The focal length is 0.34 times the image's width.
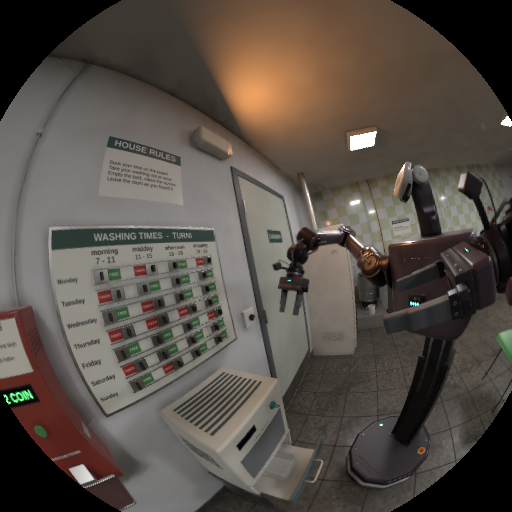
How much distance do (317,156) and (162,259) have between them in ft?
6.579

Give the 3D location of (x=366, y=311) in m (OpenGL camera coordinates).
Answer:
(1.779, -0.894, -2.317)

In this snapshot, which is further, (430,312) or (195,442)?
(195,442)

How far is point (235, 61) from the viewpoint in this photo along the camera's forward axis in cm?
50.6

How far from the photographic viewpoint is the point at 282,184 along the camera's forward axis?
2.055 m

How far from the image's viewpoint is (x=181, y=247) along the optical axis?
0.653 meters

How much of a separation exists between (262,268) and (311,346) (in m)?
1.542

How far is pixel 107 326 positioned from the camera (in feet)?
1.133

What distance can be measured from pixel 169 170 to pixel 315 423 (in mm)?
1995

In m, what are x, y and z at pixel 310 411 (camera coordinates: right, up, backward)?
(0.488, -1.393, -1.065)

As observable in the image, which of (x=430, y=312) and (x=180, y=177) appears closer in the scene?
(x=430, y=312)

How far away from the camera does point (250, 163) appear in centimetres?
137.2

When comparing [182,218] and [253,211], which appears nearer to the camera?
[182,218]

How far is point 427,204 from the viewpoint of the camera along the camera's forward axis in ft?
0.960

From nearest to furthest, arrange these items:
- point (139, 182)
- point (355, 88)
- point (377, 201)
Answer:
point (139, 182)
point (355, 88)
point (377, 201)

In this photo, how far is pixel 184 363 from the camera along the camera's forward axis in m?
0.541

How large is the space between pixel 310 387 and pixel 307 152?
255.6 centimetres

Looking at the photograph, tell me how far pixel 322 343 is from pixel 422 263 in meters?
2.042

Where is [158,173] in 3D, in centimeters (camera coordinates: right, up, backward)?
(-41.0, 34.7, -59.7)

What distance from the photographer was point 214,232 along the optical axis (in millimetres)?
840

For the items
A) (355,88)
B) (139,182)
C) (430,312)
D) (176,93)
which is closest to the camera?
(430,312)

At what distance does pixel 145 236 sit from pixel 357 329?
2.966 metres

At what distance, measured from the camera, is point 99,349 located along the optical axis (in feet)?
0.984
